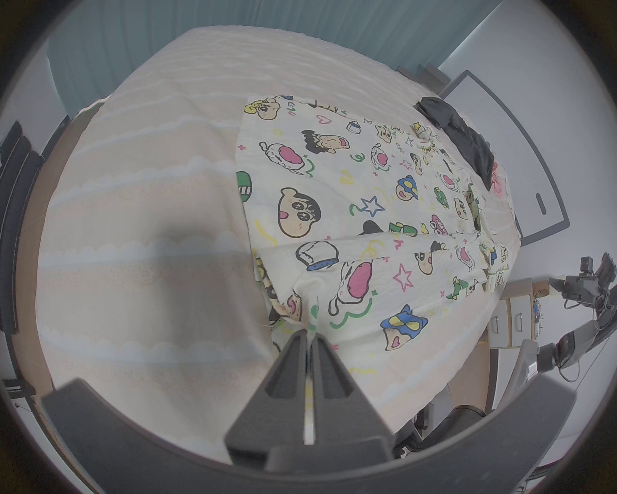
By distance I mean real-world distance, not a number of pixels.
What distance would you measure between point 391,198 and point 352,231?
0.298 ft

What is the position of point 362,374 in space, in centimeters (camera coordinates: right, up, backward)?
(4.5, -10.6, -11.4)

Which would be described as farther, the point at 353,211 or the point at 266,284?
the point at 353,211

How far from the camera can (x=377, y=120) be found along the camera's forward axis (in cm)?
26.8

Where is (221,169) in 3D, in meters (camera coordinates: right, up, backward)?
(-0.081, 0.072, -0.136)

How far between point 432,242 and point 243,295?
0.615 ft

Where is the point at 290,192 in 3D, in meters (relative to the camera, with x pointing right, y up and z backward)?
(-0.015, 0.049, -0.145)

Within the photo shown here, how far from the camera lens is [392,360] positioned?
12.7cm

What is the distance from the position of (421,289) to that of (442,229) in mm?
145

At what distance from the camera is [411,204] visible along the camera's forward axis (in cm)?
20.2

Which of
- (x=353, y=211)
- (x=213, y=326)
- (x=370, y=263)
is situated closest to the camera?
(x=213, y=326)

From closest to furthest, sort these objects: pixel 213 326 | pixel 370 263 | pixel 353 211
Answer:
1. pixel 213 326
2. pixel 370 263
3. pixel 353 211

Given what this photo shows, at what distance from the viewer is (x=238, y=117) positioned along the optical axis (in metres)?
0.162

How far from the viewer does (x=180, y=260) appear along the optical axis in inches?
4.17

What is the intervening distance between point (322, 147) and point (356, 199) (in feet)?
0.257

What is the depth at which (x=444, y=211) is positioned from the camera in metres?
0.242

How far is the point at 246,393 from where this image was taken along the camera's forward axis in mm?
90

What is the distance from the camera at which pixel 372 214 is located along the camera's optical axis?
0.167 metres

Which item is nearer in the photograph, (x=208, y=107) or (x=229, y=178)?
(x=229, y=178)

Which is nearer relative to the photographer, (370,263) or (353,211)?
(370,263)

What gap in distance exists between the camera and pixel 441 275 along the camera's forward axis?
0.152m

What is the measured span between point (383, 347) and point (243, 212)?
0.522ft

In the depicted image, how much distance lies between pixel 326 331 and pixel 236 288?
0.226 feet
